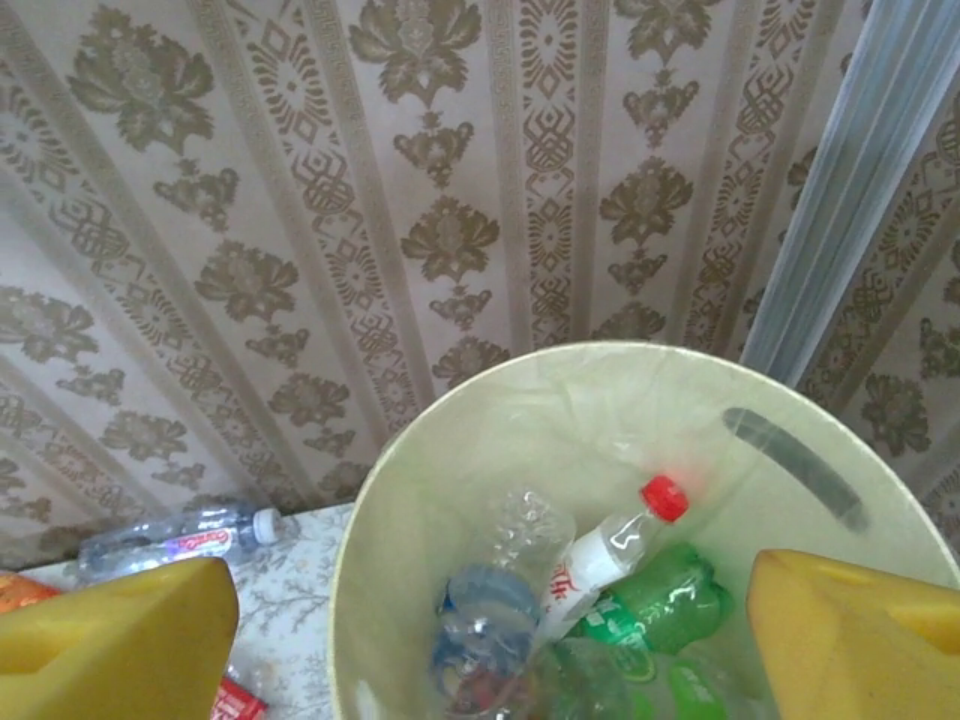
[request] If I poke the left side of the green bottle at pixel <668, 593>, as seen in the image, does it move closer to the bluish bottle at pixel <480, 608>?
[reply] No
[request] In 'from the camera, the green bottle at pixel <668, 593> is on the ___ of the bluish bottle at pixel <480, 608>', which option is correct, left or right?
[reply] Right
